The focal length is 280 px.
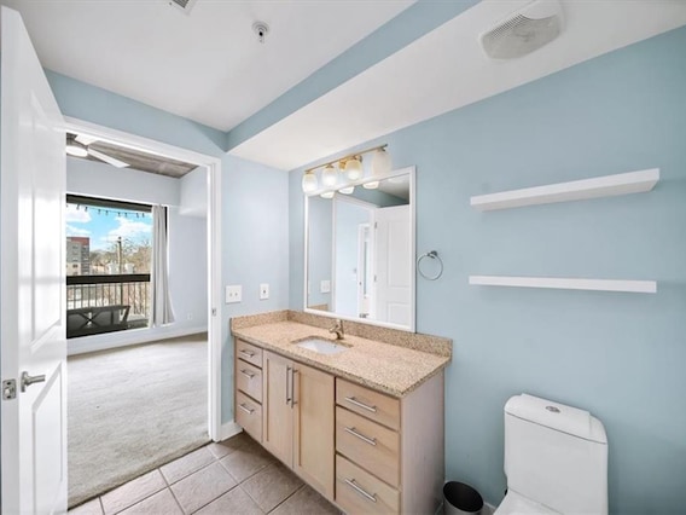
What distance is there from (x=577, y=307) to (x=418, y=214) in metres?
0.93

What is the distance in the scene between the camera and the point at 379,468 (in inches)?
52.0

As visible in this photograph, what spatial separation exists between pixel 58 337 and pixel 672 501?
9.17ft

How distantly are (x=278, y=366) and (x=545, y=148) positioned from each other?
76.1 inches

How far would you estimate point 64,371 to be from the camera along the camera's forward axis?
1.53m

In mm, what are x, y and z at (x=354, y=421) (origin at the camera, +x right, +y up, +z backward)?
(54, -827, -1420)

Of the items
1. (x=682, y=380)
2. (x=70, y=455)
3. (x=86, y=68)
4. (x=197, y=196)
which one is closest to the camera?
(x=682, y=380)

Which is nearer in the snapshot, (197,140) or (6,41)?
(6,41)

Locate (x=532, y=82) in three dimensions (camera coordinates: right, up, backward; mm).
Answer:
(938, 868, -1425)

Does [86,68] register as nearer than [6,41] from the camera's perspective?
No

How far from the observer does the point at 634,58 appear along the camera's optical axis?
1190 mm

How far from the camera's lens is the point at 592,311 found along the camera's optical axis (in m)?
1.27

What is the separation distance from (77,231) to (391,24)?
549 centimetres

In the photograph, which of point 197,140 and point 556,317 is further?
point 197,140

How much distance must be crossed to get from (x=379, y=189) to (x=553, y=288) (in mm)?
1190

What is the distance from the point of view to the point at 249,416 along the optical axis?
2113mm

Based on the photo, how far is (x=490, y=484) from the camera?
151 cm

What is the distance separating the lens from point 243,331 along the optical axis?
2.24 meters

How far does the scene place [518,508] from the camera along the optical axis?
1183mm

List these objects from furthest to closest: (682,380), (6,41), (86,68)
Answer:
(86,68), (682,380), (6,41)

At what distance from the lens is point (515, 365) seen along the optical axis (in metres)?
1.45

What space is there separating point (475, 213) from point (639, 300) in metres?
0.76

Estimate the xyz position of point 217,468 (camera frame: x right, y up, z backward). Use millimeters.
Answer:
(-856, -1436, -1893)
